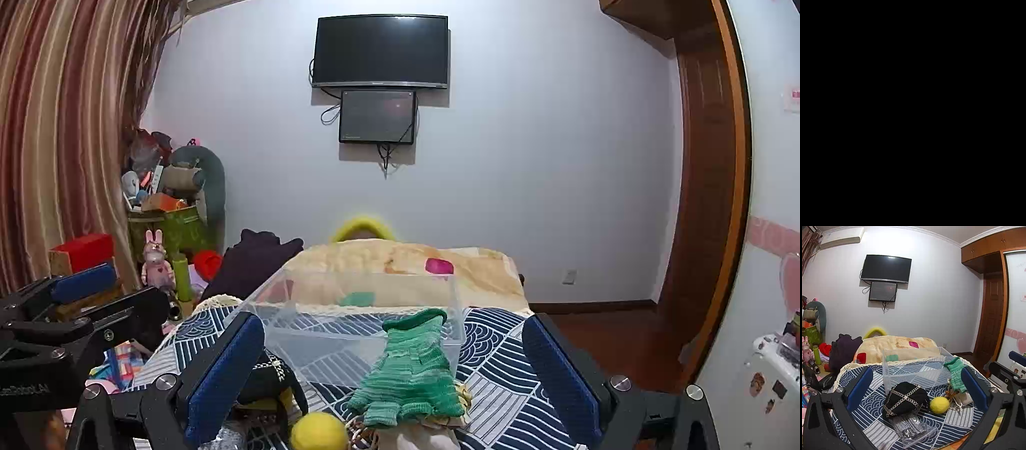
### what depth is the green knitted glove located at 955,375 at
roughly 25.3 centimetres

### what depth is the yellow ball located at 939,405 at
roughly 20.9 centimetres

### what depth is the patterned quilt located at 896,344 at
roughly 84.6 centimetres

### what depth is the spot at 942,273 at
roughly 160.0 centimetres

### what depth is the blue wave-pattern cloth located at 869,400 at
roughly 24.2 centimetres

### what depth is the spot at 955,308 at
roughly 188.0 centimetres

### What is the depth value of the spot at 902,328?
roughly 169.1 centimetres

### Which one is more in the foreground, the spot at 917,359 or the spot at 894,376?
the spot at 894,376

